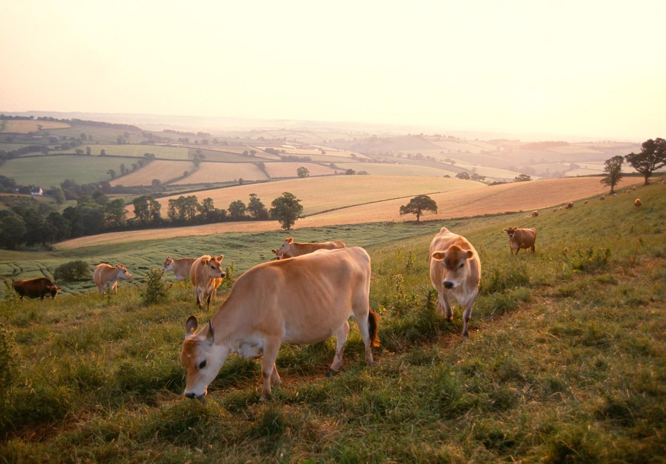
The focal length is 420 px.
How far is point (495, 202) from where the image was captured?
204 feet

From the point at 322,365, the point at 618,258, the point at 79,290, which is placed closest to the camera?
the point at 322,365

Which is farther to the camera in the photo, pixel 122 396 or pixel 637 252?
pixel 637 252

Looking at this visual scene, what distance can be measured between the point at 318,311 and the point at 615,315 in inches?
207

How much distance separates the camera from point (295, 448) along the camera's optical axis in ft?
15.2

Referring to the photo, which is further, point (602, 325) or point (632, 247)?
point (632, 247)

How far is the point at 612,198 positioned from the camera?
34.2 m

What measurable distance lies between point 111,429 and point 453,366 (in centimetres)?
463

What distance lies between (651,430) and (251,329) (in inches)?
186

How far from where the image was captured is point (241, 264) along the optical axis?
1499 inches

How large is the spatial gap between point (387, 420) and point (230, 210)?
6856cm

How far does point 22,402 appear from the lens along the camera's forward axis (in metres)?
5.66

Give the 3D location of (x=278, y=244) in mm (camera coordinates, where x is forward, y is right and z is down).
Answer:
(48625, -6311, 1385)

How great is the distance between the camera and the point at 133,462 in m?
4.63

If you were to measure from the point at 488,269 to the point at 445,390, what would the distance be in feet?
28.1

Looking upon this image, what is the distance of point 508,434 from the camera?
14.3ft

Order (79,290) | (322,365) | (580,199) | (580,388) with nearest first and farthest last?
(580,388), (322,365), (79,290), (580,199)

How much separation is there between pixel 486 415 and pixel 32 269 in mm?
47536

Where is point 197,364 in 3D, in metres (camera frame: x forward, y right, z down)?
(5.73, -1.84, 1.80)

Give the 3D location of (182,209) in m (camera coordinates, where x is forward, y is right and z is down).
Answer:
(71.06, -25.42, -3.82)

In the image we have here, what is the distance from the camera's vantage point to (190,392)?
562cm

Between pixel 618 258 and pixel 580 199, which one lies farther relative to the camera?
pixel 580 199

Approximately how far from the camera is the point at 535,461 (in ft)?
12.9
